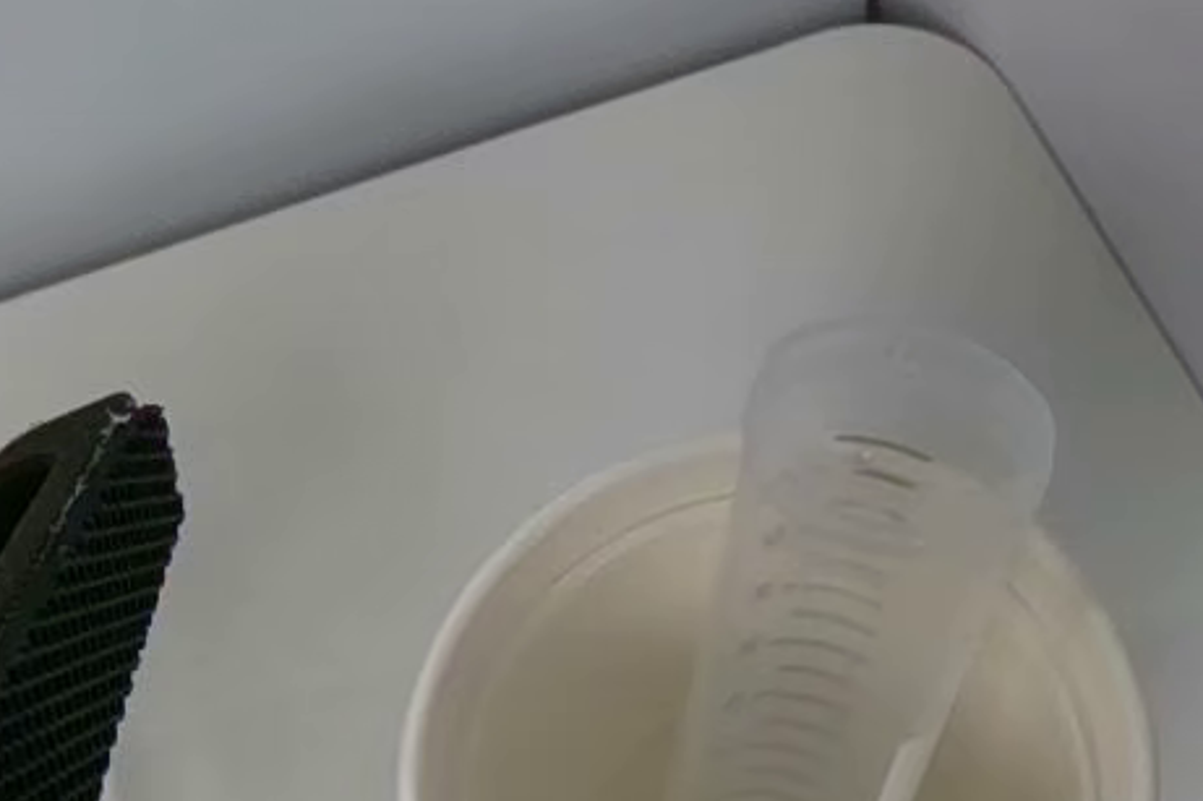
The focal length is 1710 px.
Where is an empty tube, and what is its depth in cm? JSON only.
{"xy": [841, 637], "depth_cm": 18.7}
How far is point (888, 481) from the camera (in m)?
0.188
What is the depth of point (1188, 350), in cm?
29.3
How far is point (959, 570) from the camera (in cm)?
18.5
